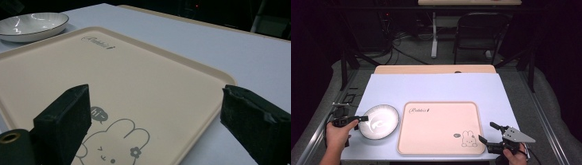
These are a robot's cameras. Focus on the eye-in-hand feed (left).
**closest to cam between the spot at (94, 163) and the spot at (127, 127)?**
the spot at (94, 163)

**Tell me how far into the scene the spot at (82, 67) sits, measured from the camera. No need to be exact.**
~12 inches

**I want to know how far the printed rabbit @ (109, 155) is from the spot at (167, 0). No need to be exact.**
~69 inches

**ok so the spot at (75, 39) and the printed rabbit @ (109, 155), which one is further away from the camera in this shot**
the spot at (75, 39)

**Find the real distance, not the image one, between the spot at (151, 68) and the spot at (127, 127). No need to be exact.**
~5 inches

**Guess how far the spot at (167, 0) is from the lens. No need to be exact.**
~66 inches

